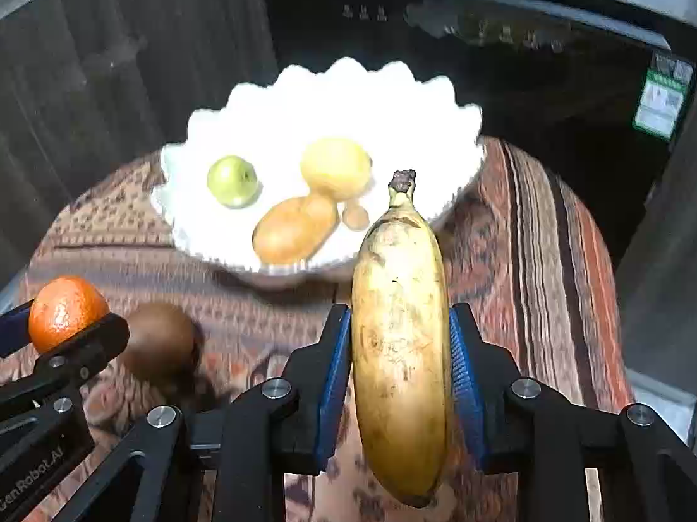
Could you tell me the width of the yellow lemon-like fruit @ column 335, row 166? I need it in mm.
60
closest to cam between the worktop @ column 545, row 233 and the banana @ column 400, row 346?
banana
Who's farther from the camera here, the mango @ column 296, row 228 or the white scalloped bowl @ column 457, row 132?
white scalloped bowl
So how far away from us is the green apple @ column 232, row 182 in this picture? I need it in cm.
32.2
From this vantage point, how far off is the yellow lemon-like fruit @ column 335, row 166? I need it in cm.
31.5
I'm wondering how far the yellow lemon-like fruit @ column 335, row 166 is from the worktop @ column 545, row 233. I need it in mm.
184
